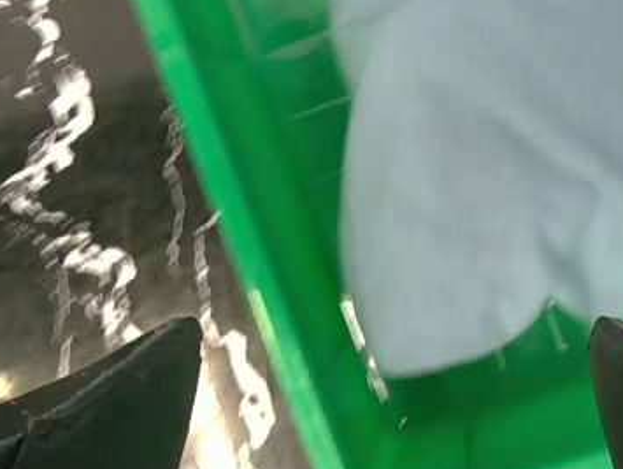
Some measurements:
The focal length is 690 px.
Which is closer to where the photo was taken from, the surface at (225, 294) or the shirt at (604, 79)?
The shirt at (604, 79)
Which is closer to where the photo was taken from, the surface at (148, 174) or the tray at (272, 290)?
The tray at (272, 290)
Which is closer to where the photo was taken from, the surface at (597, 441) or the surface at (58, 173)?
The surface at (597, 441)
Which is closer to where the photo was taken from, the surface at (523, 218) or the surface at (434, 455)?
The surface at (523, 218)
